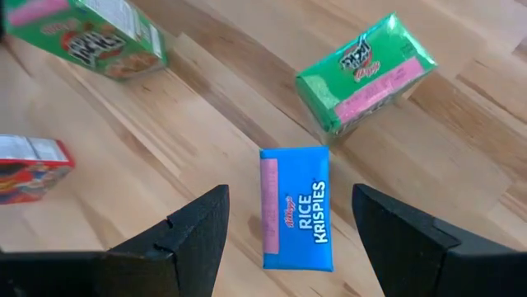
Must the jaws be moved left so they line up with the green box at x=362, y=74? no
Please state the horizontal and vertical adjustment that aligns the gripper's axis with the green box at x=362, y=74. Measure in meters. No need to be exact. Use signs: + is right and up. (0.04, 0.04)
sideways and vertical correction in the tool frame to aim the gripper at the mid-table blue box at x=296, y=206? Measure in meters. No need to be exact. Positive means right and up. (0.01, -0.03)
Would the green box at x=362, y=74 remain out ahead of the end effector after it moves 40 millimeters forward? yes
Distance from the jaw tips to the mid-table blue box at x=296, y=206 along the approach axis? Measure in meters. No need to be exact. 0.03
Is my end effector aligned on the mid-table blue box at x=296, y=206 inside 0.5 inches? no
